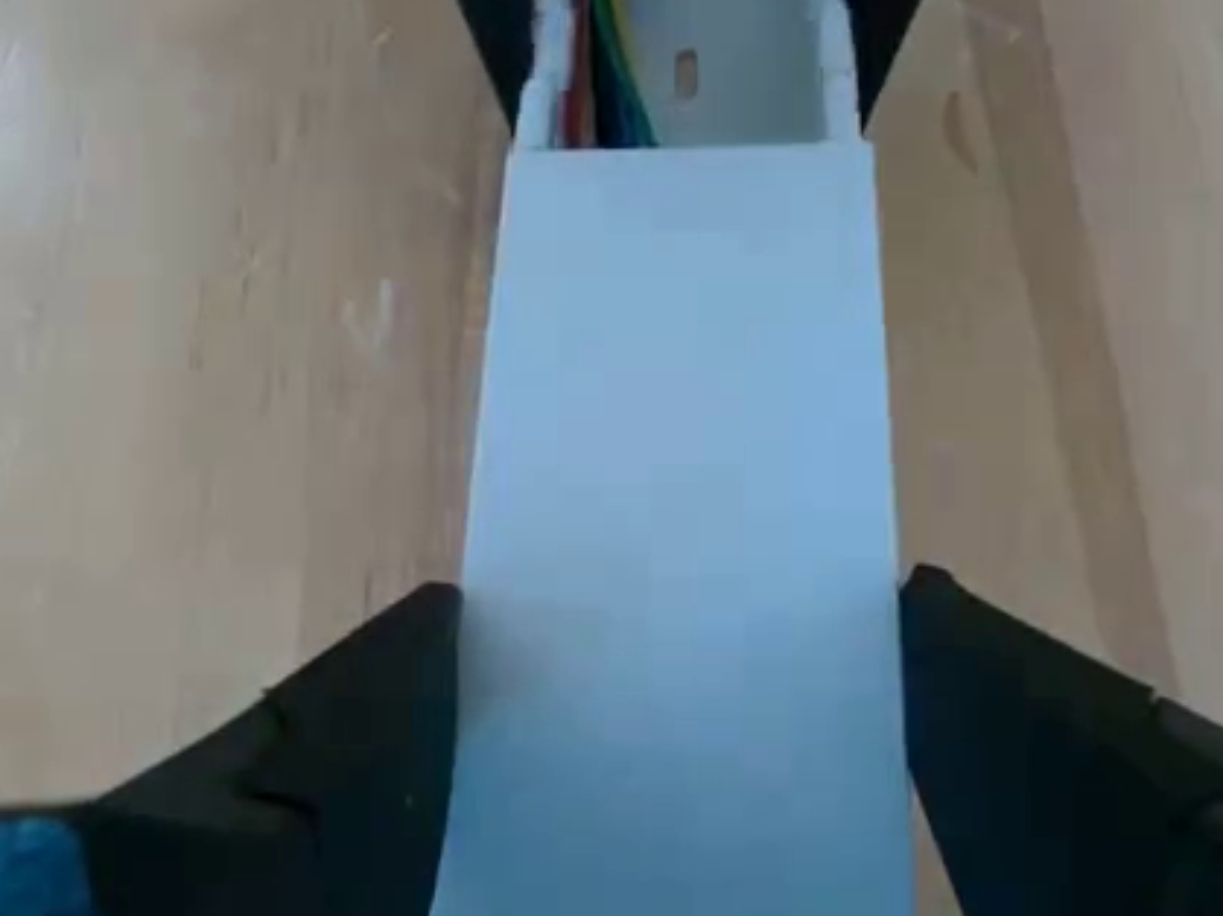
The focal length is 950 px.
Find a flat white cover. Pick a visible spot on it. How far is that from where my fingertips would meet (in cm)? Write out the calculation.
Where the fingertips would meet: pixel (692, 639), depth ≈ 10.9 cm
Flat white cover: pixel (675, 535), depth ≈ 10.0 cm
Forward = object depth - fingertip depth = 10.0 - 10.9 = -0.9 cm
Right of the fingertips ≈ -0.3 cm
Down from the fingertips ≈ -1.2 cm
Straight-line distance = √(forward² + right² + down²) = √((-0.9)² + (-0.3)² + (-1.2)²) = 1.5 cm
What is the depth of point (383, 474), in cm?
16.3
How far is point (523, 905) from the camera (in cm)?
9.1
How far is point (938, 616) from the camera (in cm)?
9.5
